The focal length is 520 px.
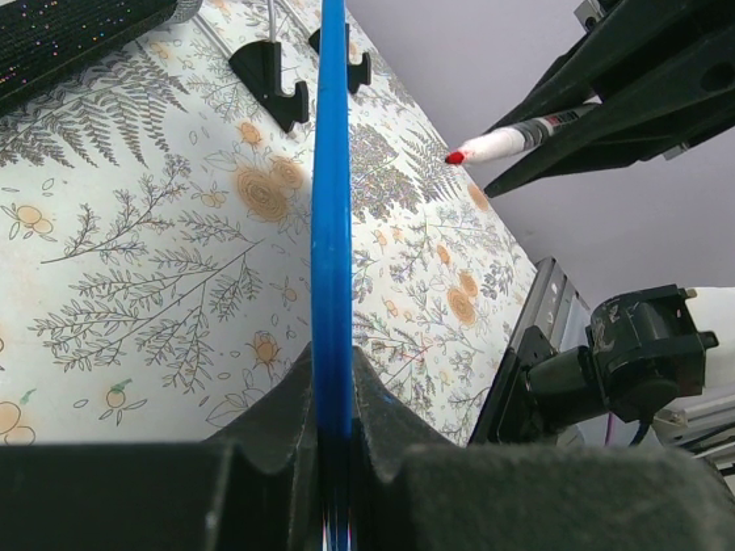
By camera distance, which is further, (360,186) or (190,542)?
(360,186)

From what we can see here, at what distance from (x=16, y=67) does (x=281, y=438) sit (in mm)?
238

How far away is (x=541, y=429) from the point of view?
460 mm

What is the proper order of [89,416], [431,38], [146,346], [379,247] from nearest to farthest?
1. [89,416]
2. [146,346]
3. [379,247]
4. [431,38]

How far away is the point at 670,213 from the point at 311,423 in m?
0.68

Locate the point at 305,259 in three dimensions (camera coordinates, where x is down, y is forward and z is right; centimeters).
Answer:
(-1.1, 35.3, -4.3)

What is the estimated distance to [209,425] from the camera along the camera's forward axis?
9.45 inches

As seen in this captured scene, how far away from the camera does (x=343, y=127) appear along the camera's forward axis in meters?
0.09

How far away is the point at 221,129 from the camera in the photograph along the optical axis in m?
0.36

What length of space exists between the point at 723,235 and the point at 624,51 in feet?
1.84

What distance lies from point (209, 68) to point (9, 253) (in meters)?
0.23

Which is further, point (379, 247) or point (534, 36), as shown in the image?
point (534, 36)

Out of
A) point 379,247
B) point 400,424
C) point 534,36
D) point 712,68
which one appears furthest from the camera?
point 534,36

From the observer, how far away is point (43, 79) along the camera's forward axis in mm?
241

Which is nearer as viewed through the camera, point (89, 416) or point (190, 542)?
point (190, 542)

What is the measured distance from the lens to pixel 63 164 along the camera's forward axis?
252 millimetres

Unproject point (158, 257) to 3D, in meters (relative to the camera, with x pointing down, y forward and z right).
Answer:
(-0.009, 0.266, -0.111)

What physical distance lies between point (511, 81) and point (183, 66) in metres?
0.44

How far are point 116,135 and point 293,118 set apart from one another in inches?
6.05

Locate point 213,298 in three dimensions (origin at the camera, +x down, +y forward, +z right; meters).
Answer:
(0.013, 0.279, -0.085)

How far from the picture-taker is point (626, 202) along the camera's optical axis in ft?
2.15

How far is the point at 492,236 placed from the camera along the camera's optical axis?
2.039 ft

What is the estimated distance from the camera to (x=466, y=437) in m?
0.39
